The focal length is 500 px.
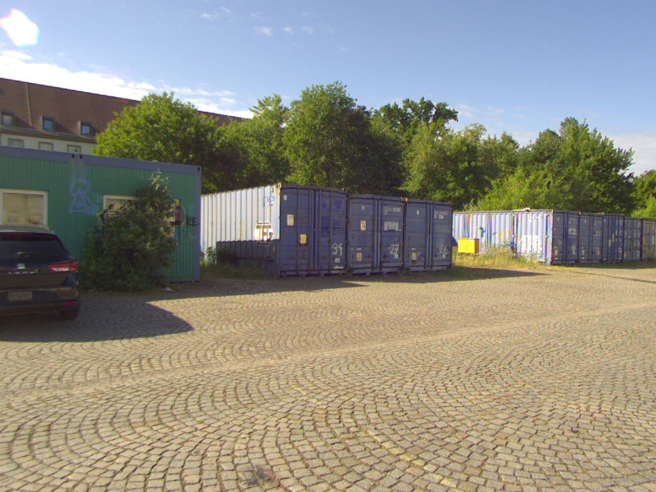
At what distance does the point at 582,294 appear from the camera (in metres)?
12.5

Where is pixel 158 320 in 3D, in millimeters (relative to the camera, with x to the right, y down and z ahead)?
(-2573, 1086, 7801)

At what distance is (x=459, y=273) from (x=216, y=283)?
813 centimetres

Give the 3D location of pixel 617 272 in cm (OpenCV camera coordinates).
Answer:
(1115, 97, 1887)

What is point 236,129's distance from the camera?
34601 mm

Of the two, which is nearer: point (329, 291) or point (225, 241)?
point (329, 291)

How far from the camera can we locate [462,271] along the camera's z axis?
1745 centimetres

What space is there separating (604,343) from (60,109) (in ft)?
235

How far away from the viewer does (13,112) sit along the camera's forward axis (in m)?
61.0

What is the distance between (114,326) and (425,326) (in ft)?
15.3

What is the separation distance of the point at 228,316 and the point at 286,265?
264 inches

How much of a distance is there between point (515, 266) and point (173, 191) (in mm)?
13426

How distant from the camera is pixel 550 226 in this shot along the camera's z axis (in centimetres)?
2338

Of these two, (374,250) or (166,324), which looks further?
(374,250)

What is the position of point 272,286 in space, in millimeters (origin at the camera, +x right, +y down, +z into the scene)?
(-1298, 919, 11795)

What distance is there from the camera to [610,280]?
1582 centimetres

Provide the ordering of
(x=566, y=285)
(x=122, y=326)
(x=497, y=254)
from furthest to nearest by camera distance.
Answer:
(x=497, y=254), (x=566, y=285), (x=122, y=326)

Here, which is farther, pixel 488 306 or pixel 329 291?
pixel 329 291

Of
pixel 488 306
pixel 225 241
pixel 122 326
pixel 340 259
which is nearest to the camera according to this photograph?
pixel 122 326

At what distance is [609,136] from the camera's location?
63486mm

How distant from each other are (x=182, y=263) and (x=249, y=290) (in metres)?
3.33

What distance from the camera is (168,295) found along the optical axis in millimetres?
10232

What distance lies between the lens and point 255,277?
13.8 meters
